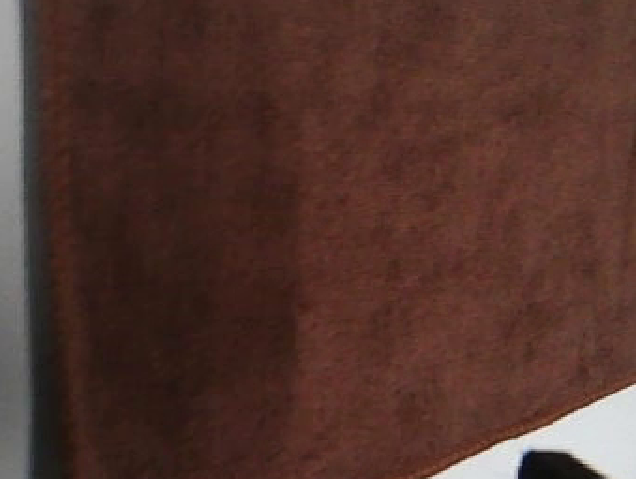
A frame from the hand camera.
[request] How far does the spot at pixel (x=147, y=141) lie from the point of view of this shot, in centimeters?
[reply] 13.0
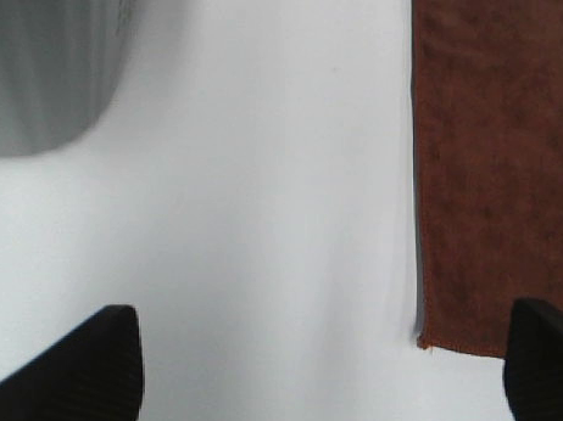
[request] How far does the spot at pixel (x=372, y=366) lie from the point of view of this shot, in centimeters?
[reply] 29.4
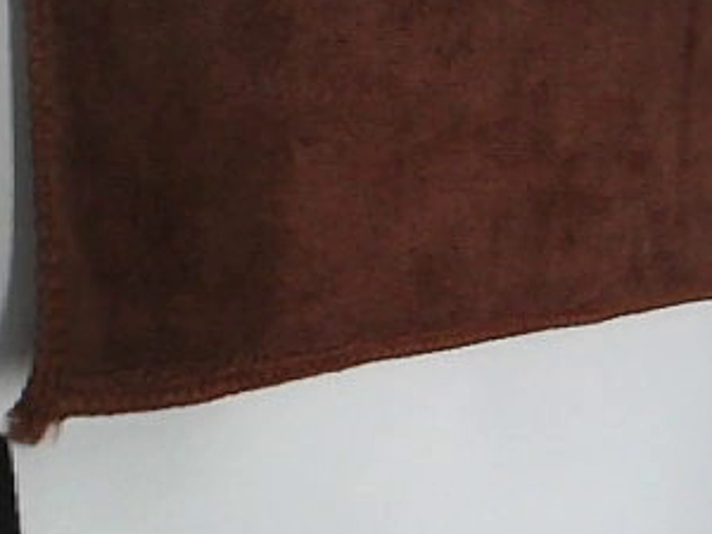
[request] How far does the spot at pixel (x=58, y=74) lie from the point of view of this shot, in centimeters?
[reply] 17.2
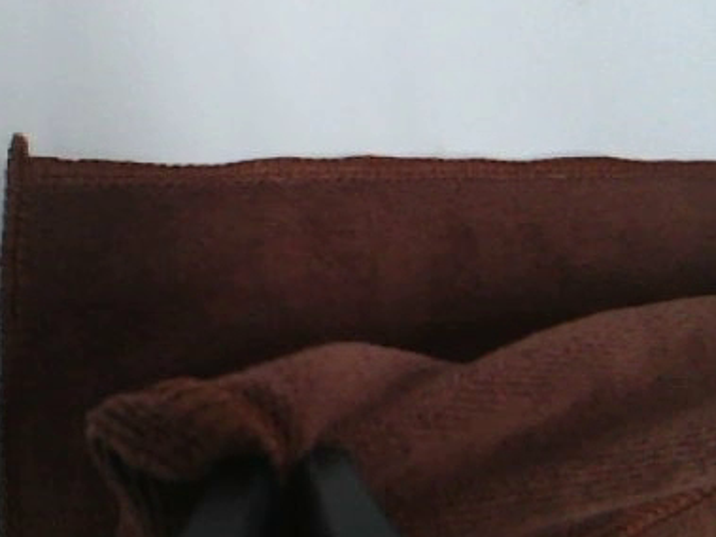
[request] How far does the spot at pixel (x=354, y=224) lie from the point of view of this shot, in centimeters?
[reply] 21.2
